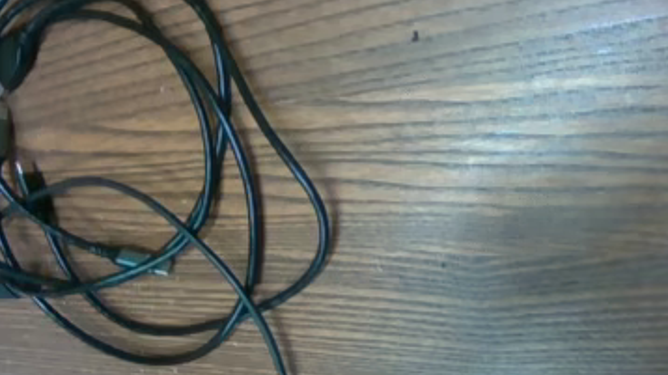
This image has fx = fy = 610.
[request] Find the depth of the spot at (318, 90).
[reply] 0.280 m
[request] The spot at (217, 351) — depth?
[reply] 0.316 m
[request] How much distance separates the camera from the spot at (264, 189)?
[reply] 0.296 m
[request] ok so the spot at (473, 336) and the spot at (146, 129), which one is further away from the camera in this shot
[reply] The spot at (146, 129)
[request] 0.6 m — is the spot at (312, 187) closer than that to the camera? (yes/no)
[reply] Yes
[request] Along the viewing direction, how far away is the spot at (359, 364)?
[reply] 0.284 m
